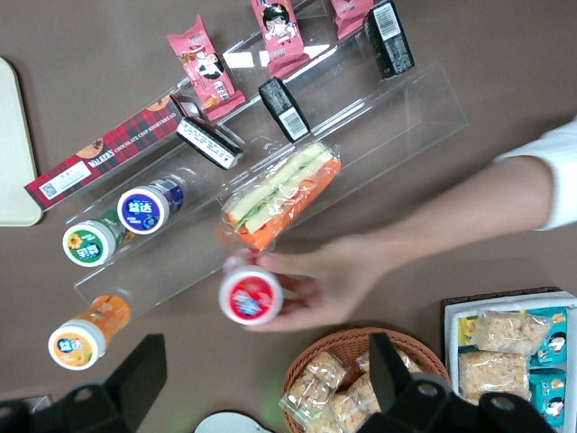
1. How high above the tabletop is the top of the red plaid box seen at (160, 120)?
4.4 in
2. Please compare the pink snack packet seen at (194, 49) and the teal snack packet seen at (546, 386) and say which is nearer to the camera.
The pink snack packet
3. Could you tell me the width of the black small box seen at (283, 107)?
1.2 in
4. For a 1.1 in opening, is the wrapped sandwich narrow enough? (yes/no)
No
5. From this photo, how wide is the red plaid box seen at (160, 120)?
1.6 in
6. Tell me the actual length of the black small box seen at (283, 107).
2.8 in
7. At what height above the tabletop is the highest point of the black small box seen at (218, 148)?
5.7 in
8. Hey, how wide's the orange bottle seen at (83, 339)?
1.9 in
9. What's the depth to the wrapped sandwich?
12.6 in
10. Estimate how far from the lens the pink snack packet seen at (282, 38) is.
17.4 in
